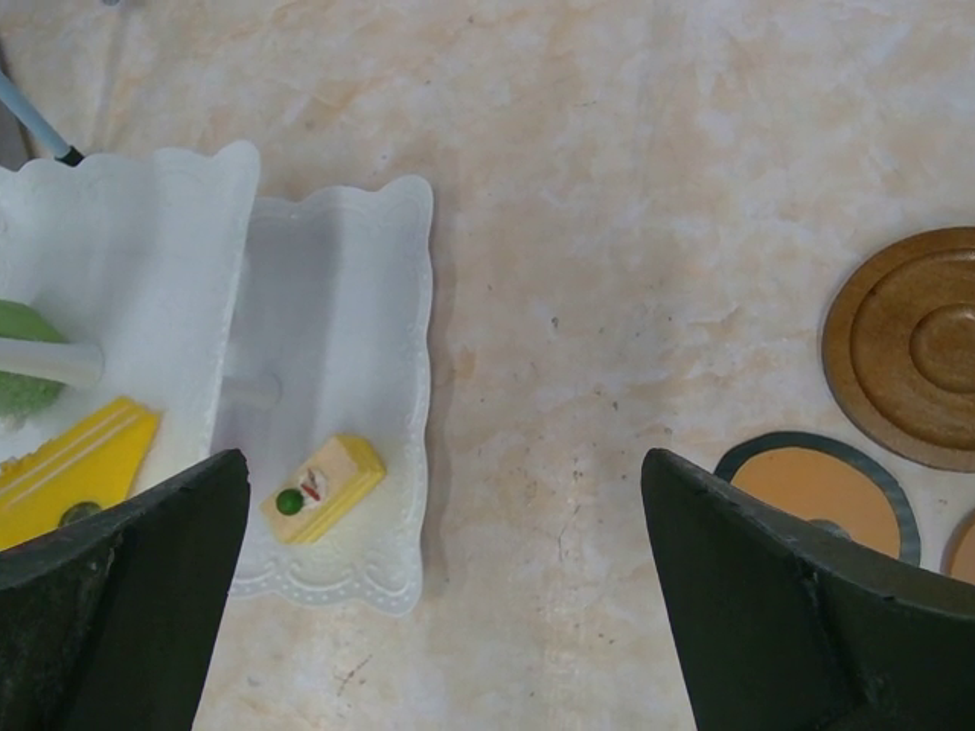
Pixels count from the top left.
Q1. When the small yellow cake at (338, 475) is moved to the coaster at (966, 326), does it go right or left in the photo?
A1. right

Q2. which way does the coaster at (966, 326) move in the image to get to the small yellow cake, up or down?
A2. down

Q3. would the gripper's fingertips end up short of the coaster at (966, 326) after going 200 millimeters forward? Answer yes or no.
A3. no

